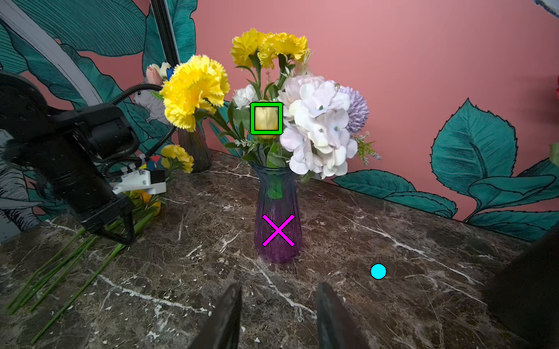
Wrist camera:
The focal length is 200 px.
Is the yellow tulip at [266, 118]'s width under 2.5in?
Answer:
Yep
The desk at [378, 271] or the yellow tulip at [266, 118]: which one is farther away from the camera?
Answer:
The desk
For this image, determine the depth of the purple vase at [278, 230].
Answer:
14.5in
